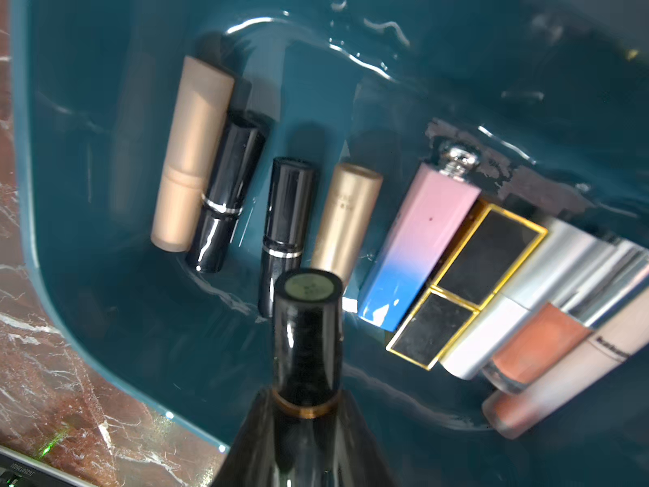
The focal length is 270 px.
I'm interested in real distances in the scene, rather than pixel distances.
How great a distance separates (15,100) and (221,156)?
61mm

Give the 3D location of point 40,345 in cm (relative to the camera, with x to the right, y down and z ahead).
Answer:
(-25.3, 8.5, 22.3)

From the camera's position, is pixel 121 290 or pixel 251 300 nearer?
pixel 121 290

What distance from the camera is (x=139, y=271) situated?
133 mm

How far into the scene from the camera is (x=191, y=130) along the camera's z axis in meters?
0.11

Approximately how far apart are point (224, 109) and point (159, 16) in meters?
0.03

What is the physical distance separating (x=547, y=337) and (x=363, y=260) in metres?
0.08

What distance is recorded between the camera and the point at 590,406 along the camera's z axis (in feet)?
0.43

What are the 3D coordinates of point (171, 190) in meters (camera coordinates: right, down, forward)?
(-0.072, -0.023, 0.123)

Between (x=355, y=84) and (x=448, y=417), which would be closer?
(x=355, y=84)

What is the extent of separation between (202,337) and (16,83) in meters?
0.12

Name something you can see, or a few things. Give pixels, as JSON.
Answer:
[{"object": "black lipstick", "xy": [307, 337]}]

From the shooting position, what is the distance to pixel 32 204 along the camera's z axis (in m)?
0.08

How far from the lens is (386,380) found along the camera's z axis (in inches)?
6.58

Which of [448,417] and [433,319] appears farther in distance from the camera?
[448,417]

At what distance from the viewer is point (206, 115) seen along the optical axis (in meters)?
0.11

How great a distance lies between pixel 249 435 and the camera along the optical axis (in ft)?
0.23

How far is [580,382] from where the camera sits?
0.418 ft
